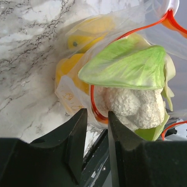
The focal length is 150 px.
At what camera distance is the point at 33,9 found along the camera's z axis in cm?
21.2

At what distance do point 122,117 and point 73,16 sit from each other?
208mm

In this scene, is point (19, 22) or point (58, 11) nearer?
point (19, 22)

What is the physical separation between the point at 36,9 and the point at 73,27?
7.4cm

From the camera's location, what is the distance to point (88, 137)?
1.151 ft

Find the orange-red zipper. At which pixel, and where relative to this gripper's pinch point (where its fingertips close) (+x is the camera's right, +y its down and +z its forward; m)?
(95, 113), offset (0.000, 0.001, 0.021)

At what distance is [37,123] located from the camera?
0.777ft

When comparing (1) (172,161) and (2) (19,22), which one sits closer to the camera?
(1) (172,161)

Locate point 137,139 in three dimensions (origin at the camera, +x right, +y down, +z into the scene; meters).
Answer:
(0.023, 0.024, 0.078)

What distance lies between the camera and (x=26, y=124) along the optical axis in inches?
8.75

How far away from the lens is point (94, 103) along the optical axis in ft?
0.558

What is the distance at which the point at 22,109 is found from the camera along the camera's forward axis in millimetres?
214

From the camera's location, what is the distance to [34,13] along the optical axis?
0.698ft

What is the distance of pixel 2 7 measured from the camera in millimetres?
181

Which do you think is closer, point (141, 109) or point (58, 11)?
point (141, 109)

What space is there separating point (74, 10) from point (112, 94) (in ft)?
0.650

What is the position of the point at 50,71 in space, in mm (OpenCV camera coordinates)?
(-67, -34, 246)

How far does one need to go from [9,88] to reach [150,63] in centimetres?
17.0
